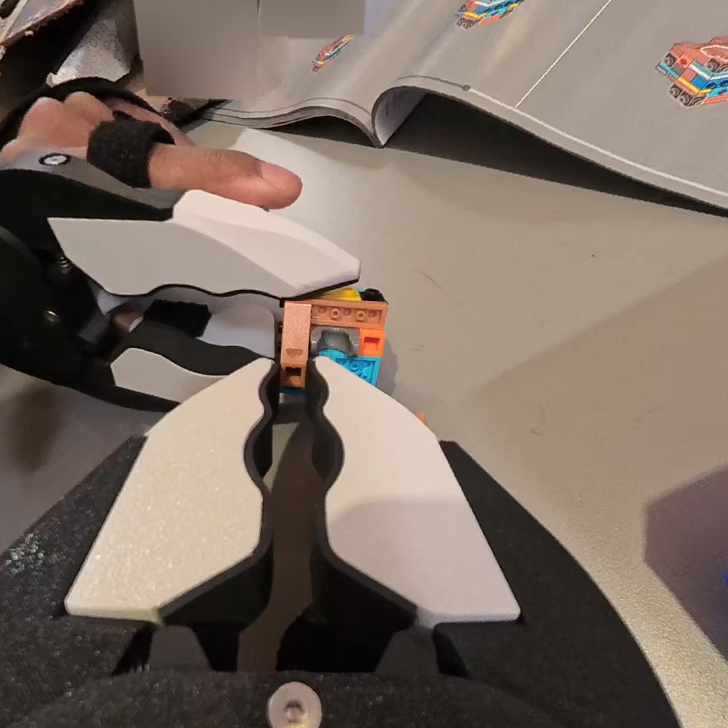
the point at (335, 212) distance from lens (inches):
10
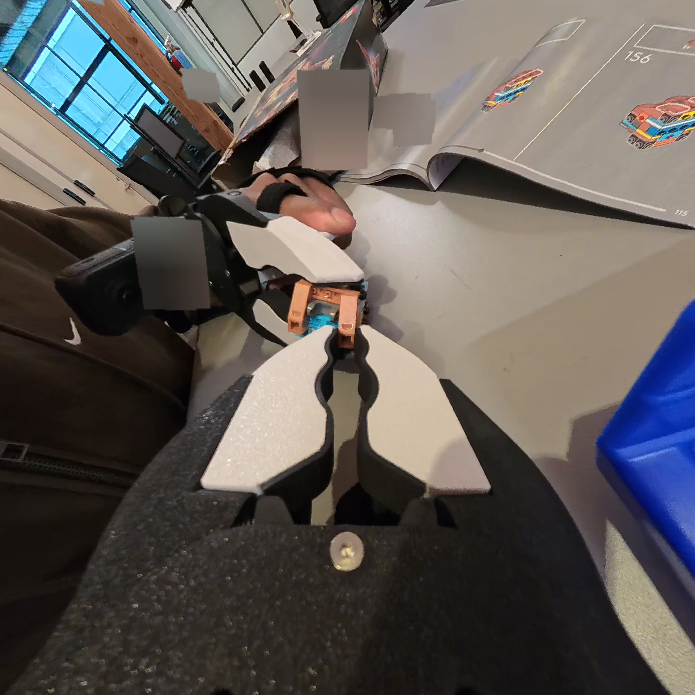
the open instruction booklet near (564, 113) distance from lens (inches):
7
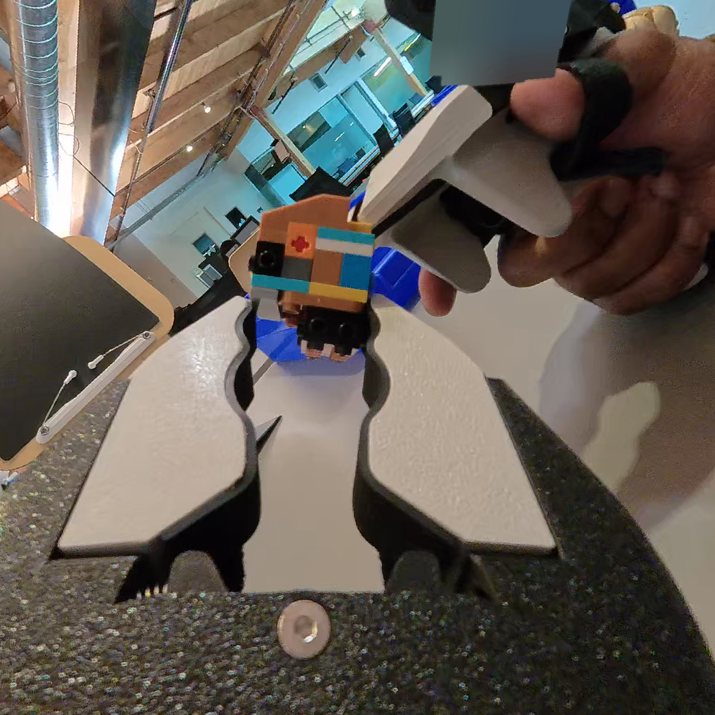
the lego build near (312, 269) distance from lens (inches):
5
